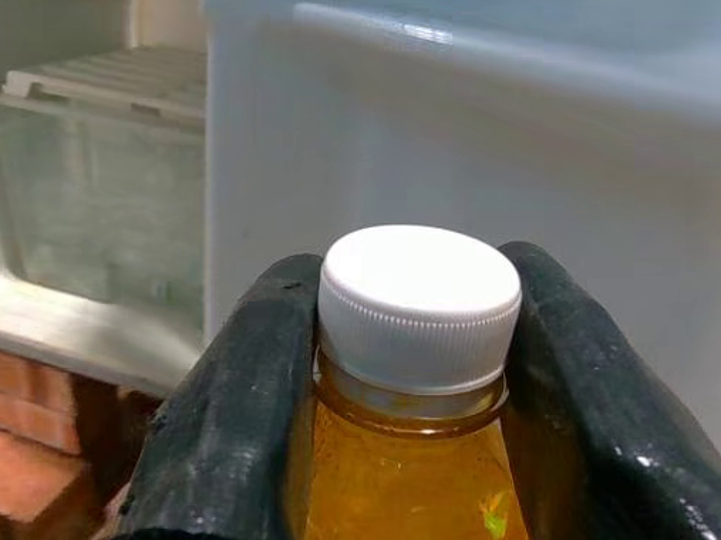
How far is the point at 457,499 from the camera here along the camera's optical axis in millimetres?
82

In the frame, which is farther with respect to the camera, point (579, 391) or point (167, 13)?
point (167, 13)

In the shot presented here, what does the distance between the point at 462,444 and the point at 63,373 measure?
0.658 m

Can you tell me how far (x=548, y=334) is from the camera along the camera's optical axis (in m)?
0.070

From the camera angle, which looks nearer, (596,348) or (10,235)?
(596,348)

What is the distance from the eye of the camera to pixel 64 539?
2.197 ft

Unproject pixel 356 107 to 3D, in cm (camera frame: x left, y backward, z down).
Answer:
(0.2, -22.4, -6.4)

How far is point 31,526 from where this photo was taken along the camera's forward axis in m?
0.628

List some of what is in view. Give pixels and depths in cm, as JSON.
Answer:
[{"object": "white cap", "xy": [418, 303], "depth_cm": 7.0}]

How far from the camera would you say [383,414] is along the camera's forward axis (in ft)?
0.250

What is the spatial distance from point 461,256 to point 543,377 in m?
0.022

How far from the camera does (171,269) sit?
0.624 meters

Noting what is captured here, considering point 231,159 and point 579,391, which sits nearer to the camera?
point 579,391

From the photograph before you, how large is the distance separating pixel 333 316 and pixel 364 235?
0.062ft

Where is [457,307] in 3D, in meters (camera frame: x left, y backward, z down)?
(-0.012, -0.070, 0.004)

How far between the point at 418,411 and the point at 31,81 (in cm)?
63.2

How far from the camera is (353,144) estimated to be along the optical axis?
0.233 metres

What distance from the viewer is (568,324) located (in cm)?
7.0
